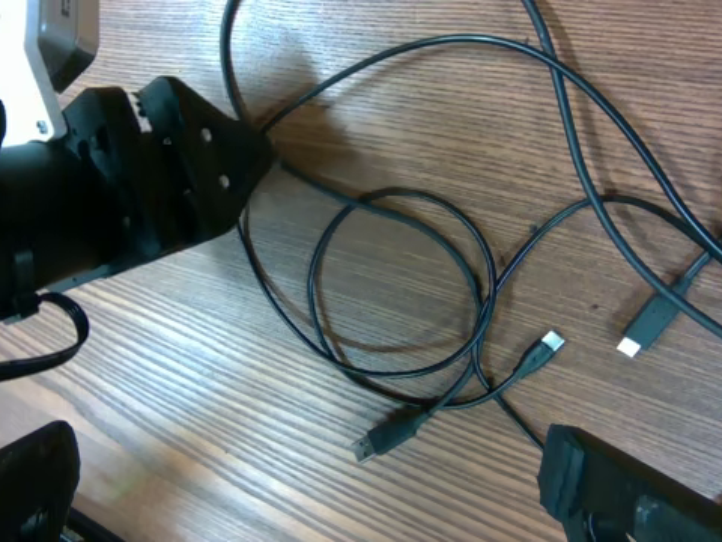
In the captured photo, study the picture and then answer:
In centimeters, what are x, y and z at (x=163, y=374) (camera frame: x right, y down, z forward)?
(-14.4, 7.5, 34.3)

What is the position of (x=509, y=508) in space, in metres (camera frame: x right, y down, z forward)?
(0.079, 0.128, 0.270)

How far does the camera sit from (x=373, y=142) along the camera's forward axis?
0.26 metres

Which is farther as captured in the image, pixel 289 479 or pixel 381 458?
pixel 289 479

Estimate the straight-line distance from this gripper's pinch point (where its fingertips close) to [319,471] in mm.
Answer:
235

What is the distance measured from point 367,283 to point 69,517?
14.06 inches

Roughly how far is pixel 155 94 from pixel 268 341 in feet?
0.55

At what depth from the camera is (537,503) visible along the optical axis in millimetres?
263

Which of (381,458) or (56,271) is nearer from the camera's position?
(56,271)

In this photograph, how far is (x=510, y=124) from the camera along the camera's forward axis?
234 mm

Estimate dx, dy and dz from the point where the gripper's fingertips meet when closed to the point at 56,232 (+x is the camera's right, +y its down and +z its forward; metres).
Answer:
(-0.101, -0.048, 0.071)

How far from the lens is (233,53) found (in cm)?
27.7

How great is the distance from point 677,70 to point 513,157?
0.07 meters

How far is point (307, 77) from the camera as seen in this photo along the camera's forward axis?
26.5 cm

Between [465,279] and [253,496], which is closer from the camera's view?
[465,279]

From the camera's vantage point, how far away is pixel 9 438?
432 mm

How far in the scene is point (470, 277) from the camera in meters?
0.25

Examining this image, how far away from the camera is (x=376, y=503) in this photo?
299 mm

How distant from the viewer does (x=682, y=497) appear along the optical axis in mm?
70

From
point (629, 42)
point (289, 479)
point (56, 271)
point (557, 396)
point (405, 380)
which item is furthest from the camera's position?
point (289, 479)

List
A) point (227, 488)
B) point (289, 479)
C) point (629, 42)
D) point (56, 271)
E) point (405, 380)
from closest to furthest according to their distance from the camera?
1. point (56, 271)
2. point (629, 42)
3. point (405, 380)
4. point (289, 479)
5. point (227, 488)

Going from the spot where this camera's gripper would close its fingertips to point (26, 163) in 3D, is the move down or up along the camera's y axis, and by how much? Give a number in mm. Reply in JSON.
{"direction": "up", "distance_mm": 73}

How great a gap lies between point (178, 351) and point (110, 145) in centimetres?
19.8

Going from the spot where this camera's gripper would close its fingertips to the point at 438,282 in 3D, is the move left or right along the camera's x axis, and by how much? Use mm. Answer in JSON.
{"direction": "right", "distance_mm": 48}

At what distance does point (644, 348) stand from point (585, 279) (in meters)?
0.04

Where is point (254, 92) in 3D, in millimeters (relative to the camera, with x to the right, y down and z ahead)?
(-62, -103, 277)

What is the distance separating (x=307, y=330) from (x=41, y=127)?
0.569 ft
